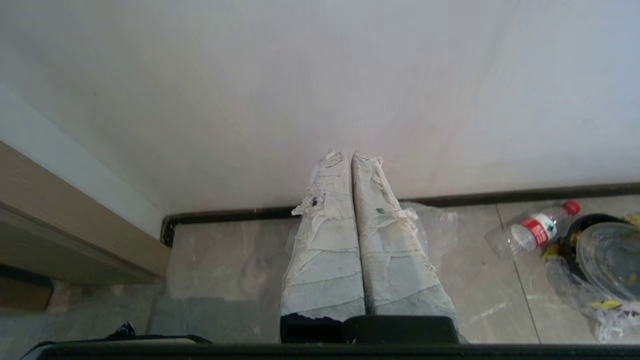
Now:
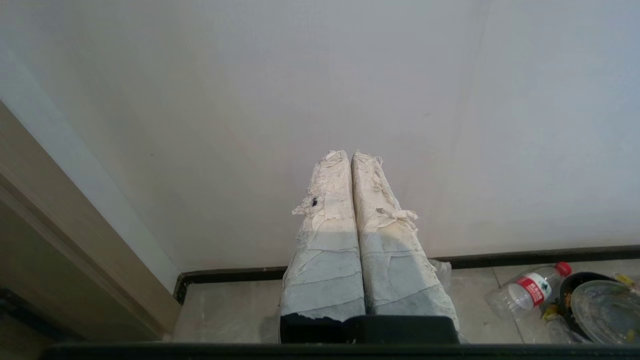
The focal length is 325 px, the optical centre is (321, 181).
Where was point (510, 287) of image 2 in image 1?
[513, 228]
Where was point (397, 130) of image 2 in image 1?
[408, 63]
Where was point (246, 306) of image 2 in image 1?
[238, 248]
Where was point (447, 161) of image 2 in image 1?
[466, 99]
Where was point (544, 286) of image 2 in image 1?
[550, 227]
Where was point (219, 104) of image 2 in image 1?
[172, 31]
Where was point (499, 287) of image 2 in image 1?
[502, 227]
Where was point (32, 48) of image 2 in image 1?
out of view
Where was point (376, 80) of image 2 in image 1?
out of view
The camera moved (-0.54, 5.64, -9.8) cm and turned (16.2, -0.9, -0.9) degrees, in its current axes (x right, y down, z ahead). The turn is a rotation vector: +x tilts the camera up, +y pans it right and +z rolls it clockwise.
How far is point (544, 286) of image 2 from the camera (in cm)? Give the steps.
Same point in image 1: (550, 227)
Lens distortion: small
Without the rotation = (550, 227) rotated by (-16.2, 0.9, 0.9) degrees = (577, 333)
Shift in y = 333 − 286 = 47 px
Pixels from centre = 333 − 181 = 152 px
Depth = (focal length × move down − pixels from centre × move ahead) ÷ shift = (325 × 5.64 − 152 × (-9.8)) ÷ 47 = (1833 − (-1489.6)) ÷ 47 = 3322.6 ÷ 47 = 70.7 cm
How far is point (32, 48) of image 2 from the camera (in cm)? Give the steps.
Same point in image 1: out of view, so can't triangulate
Depth by eye ≈ 44.8 cm
